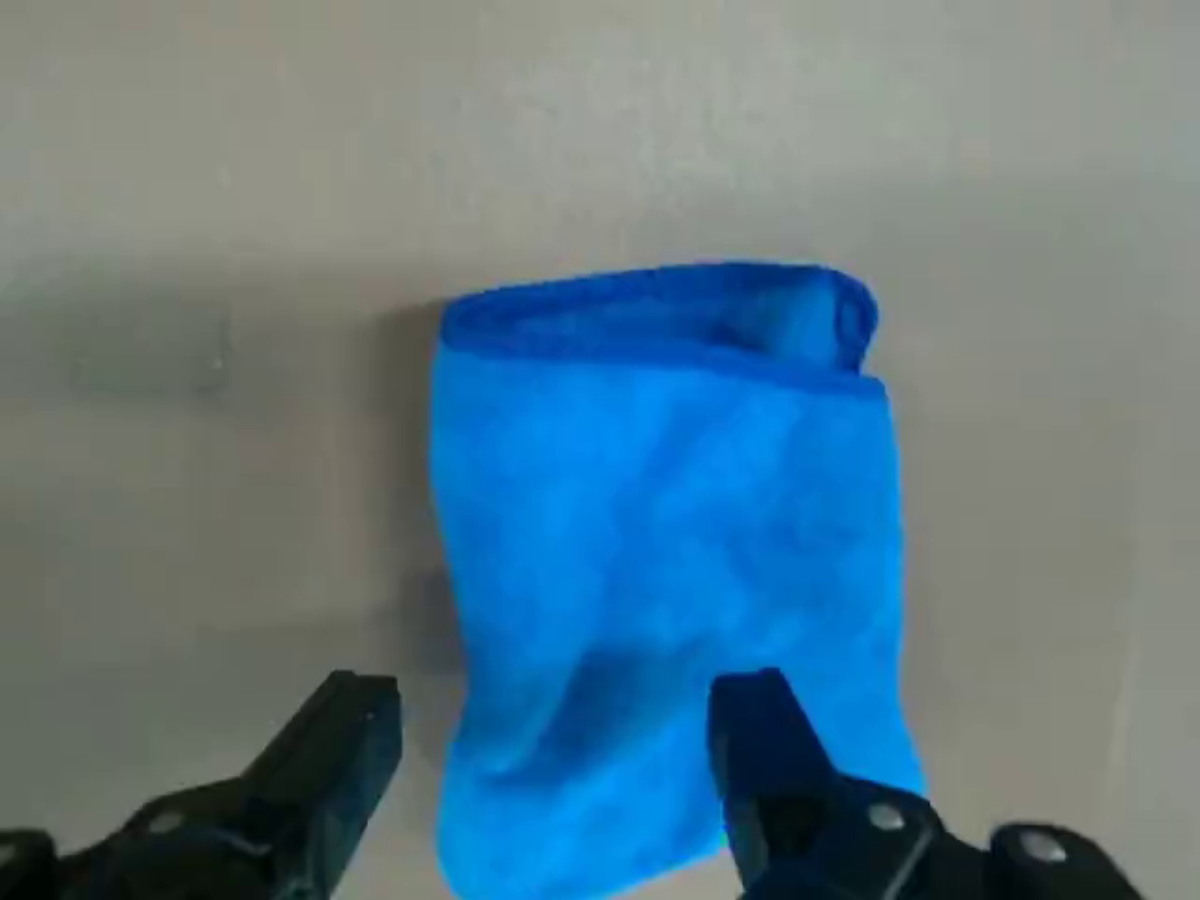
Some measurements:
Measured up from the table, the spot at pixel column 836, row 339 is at 26 mm.
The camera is 170 mm above the table.
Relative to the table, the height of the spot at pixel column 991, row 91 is 0 mm.
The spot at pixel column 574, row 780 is 33 mm above the table.
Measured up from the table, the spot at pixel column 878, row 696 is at 33 mm.
